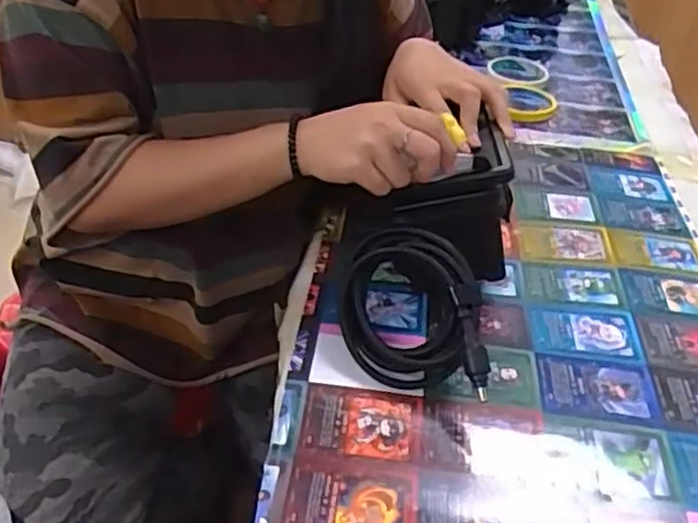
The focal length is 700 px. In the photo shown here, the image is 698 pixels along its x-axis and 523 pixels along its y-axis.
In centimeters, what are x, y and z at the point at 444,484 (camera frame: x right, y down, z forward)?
(6.7, 15.7, 50.5)

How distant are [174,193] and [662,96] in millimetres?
745

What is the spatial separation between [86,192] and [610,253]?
1.640 ft

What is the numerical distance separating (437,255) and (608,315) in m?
0.191

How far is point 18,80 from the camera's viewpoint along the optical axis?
0.592m

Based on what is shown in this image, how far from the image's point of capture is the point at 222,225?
0.680 m

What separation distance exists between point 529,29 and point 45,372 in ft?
2.985

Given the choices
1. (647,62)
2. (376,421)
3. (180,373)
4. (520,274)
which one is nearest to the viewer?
(376,421)

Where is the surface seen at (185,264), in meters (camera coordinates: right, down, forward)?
(-0.171, 0.003, 0.724)

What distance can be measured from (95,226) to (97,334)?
18.7cm

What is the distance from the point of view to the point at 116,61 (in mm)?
564

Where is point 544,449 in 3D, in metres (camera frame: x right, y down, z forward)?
(0.141, 0.137, 0.525)

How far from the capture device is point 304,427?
53.7 centimetres

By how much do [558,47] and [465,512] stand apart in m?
0.852

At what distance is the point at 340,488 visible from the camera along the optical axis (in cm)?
50.0

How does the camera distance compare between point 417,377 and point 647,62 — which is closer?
point 417,377

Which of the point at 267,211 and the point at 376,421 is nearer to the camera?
the point at 376,421

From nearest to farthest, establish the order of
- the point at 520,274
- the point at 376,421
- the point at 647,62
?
1. the point at 376,421
2. the point at 520,274
3. the point at 647,62

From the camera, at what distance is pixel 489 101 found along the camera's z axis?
1.983 feet

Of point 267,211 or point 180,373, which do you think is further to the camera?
point 180,373

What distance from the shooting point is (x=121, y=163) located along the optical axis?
1.867ft

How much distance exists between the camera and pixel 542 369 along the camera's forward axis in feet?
1.924

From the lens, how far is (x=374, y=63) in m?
0.691
